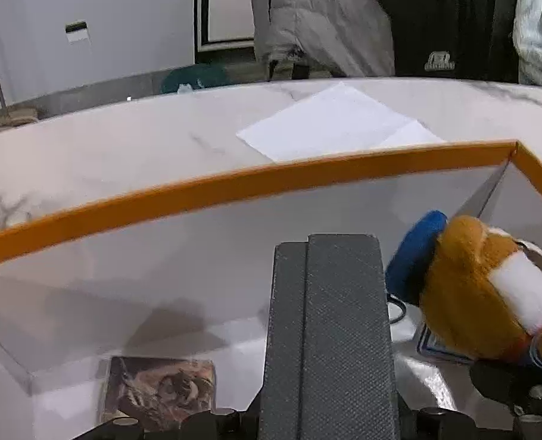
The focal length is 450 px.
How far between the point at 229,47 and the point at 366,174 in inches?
71.39

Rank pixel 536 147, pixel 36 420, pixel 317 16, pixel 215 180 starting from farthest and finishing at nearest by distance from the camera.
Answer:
pixel 317 16 > pixel 536 147 > pixel 36 420 > pixel 215 180

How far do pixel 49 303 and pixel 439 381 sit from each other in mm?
217

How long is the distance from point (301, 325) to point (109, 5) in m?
1.740

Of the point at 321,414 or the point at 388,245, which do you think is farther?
the point at 388,245

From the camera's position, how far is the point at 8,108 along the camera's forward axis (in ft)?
5.077

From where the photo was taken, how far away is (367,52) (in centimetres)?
79.5

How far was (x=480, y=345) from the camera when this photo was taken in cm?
15.1

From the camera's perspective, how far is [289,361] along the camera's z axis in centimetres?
10.0

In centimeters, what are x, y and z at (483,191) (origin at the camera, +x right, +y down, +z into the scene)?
(12.1, -1.9, 23.6)

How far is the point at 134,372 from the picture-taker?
210 mm

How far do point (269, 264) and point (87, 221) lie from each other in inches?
3.75

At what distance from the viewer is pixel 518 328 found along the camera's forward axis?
13.8 centimetres

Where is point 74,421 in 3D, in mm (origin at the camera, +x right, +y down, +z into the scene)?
(-113, 105, 211)

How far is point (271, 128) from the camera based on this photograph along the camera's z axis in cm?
39.5

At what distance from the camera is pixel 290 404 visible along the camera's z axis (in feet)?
0.299

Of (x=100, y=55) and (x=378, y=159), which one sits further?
(x=100, y=55)

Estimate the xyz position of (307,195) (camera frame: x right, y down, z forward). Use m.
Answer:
(0.016, -0.011, 0.198)

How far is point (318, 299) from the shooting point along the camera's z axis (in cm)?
11.2

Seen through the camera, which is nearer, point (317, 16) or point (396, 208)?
point (396, 208)

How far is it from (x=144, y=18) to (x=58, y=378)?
166.1 centimetres

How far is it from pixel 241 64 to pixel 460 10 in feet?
4.295

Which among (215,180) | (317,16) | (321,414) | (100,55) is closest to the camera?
(321,414)
